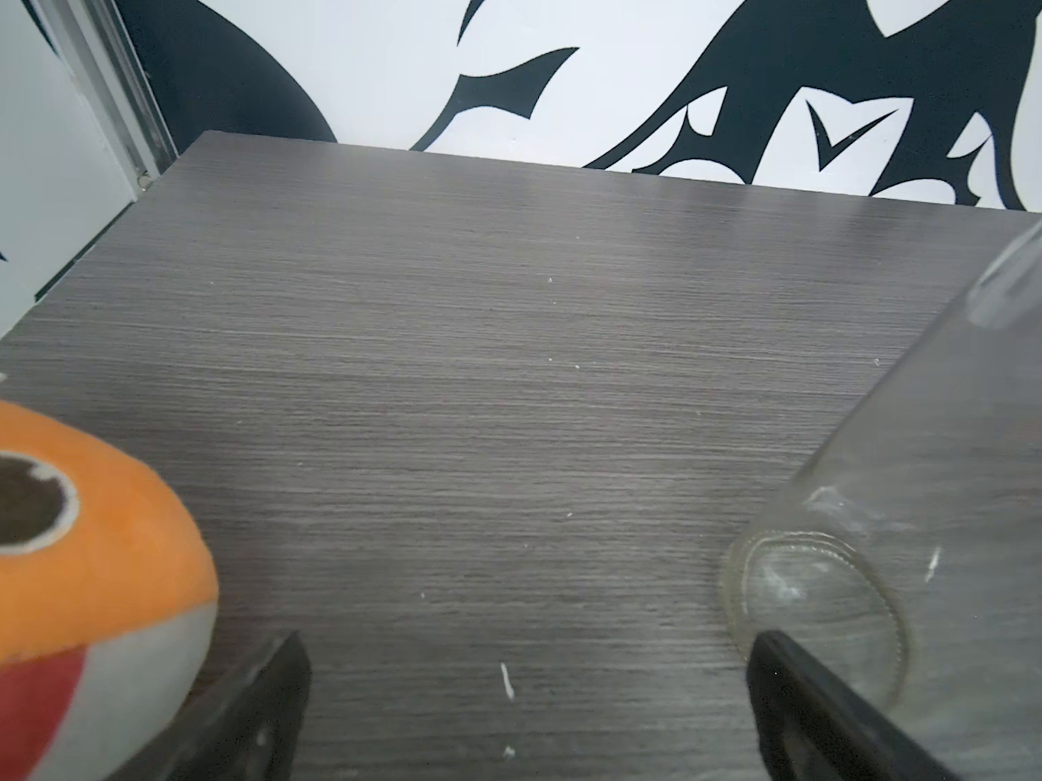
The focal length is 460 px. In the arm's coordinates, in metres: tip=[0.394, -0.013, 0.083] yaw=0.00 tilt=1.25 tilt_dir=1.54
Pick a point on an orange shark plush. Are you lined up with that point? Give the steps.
Orange shark plush: pixel (30, 577)
Spot straight below the gripper: (497, 739)
Error right in the image: about -0.097 m
Error up in the image: about 0.009 m
Image right, in the arm's axes = (cos(yaw), sin(yaw)) = (cos(0.00), sin(0.00)) = (1.000, 0.000)
Image up, in the arm's axes = (-sin(yaw), cos(yaw)) = (0.000, 1.000)
Move = error right * image right + error up * image up = -0.097 * (1.000, 0.000) + 0.009 * (0.000, 1.000) = (-0.097, 0.009) m
Goal = tip + move = (0.394, -0.013) + (-0.097, 0.009) = (0.297, -0.004) m
Distance to move = sqrt((-0.097)^2 + 0.009^2) = 0.097 m
Lined up (within 0.02 m)? 0.097 >= 0.02, so no
